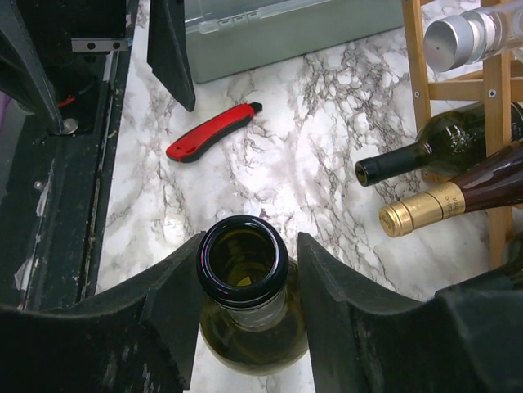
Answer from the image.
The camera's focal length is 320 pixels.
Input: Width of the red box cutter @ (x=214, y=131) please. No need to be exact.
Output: Something like 3 centimeters.
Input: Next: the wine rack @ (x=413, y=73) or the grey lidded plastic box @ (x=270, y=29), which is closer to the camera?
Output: The wine rack is nearer the lens.
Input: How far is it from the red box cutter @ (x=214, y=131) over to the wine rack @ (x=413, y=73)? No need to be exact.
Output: Straight line: 27 centimeters.
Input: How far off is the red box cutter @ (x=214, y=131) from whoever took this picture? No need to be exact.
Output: The camera is 46 centimeters from the red box cutter @ (x=214, y=131).
